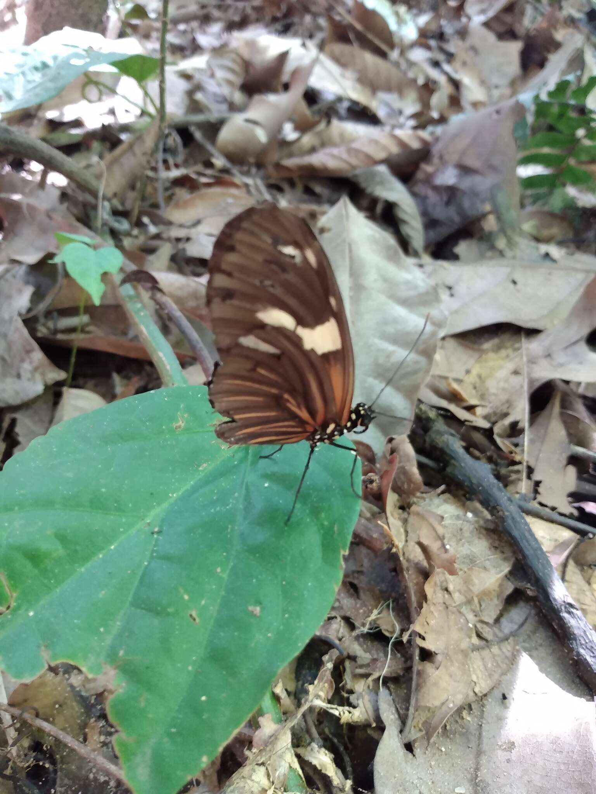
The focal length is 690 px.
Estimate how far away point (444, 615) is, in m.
0.112
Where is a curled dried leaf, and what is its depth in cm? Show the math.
Pixel: (352, 154)
Opposite edges: (269, 173), (427, 138)
Size in pixels = √((427 - 269)² + (173 - 138)²) = 162 px
Actual size ≈ 4.6 cm
Depth = focal length · actual size / size in pixels = 690 · 4.6 / 162 = 19.6 cm
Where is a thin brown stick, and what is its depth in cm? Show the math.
Pixel: (184, 330)
Opposite edges: (156, 289), (212, 373)
Size in pixels = √((212 - 156)² + (373 - 289)²) = 101 px
Actual size ≈ 2.0 cm
Depth = focal length · actual size / size in pixels = 690 · 2.0 / 101 = 13.7 cm
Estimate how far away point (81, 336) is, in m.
0.148
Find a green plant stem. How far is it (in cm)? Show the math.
Pixel: (152, 338)
Opposite edges: (110, 274), (179, 385)
Size in pixels = √((179 - 110)² + (385 - 274)²) = 131 px
Actual size ≈ 2.5 cm
Depth = focal length · actual size / size in pixels = 690 · 2.5 / 131 = 13.2 cm
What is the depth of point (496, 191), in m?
0.193
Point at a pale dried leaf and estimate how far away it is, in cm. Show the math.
Pixel: (382, 313)
Opposite edges: (345, 199), (403, 429)
Size in pixels = √((403 - 345)² + (429 - 199)²) = 237 px
Actual size ≈ 5.0 cm
Depth = focal length · actual size / size in pixels = 690 · 5.0 / 237 = 14.6 cm
